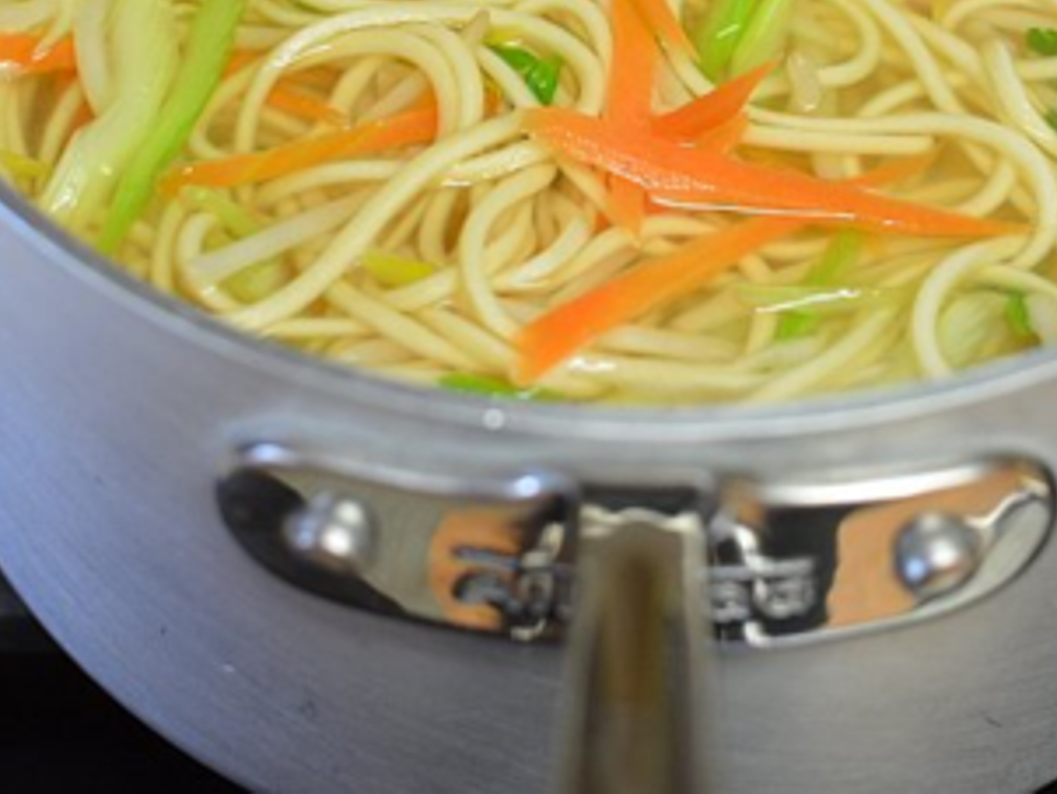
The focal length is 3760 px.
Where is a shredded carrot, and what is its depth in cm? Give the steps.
Location: (736, 180)
Edge pixels: (530, 131), (1016, 229)
Apparent size = √((1016 − 530)² + (229 − 131)²) = 496 px
Physical size ≈ 6.0 cm
Depth = focal length × physical size ÷ apparent size = 3760 × 6.0 ÷ 496 = 45.5 cm
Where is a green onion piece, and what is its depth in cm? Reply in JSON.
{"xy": [180, 103], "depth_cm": 46.2}
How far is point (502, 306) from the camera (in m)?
0.45
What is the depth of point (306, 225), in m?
0.45
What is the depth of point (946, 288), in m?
0.45
